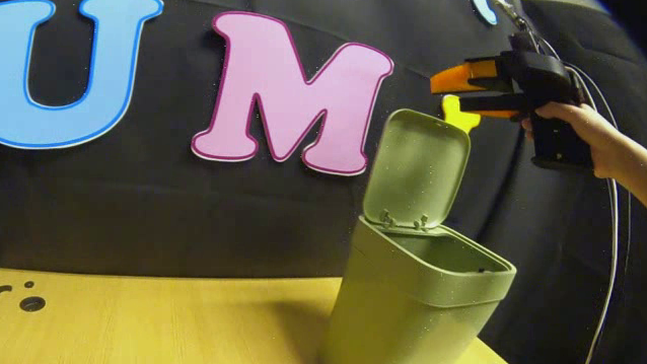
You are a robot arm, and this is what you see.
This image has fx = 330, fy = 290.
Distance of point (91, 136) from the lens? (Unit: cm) 41.2 centimeters.
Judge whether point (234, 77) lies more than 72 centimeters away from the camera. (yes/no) No.
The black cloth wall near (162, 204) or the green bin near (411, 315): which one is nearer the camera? The green bin.
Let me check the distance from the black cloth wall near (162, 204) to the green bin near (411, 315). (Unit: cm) 46.5 centimeters.
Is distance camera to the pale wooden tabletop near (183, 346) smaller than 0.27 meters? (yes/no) No.
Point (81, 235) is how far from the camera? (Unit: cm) 48.1 centimeters.
